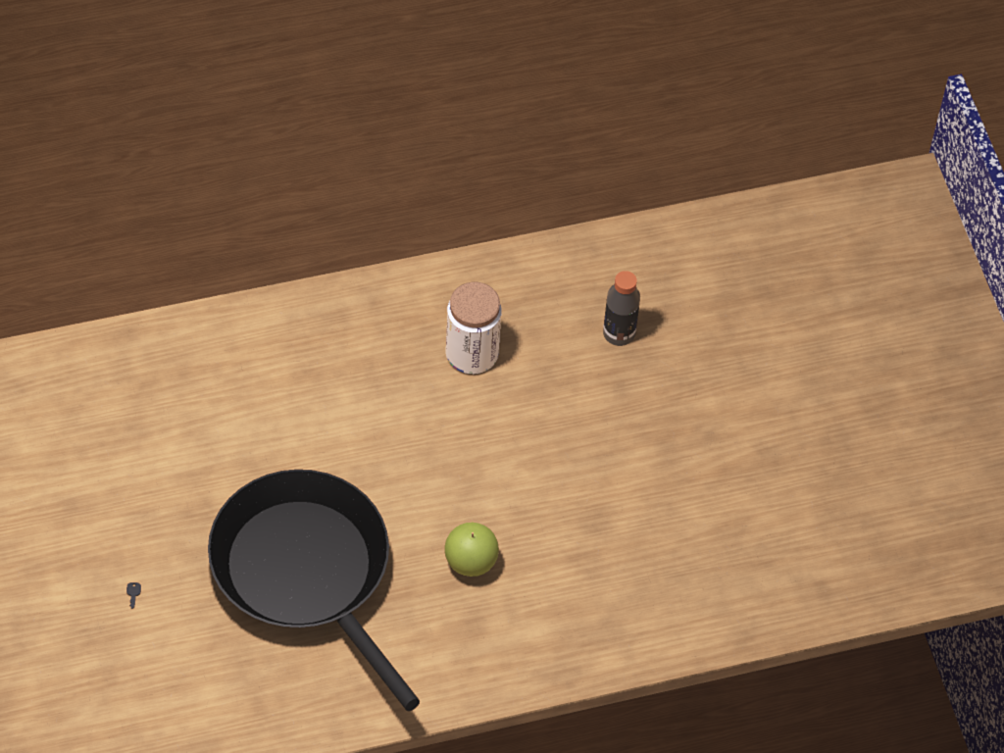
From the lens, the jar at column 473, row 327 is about 447 cm away.
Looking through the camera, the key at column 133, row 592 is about 436 cm away.
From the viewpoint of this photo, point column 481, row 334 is 448 cm away.
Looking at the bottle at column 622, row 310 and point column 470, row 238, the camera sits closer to the bottle at column 622, row 310.
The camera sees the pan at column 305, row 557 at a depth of 440 cm.
